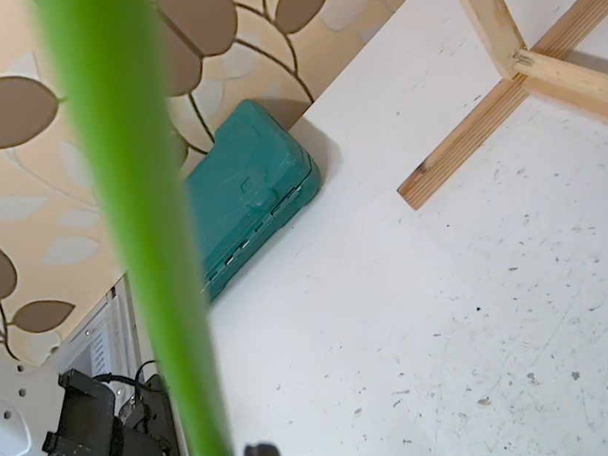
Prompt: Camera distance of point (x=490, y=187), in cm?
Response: 42.8 centimetres.

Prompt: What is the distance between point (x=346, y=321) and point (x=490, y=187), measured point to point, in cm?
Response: 15.6 centimetres.

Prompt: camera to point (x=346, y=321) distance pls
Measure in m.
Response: 0.449 metres.

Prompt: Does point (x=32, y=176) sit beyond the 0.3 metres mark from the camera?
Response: Yep.

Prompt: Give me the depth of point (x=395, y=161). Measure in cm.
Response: 50.6 centimetres.

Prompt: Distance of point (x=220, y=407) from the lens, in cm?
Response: 6.8 centimetres.

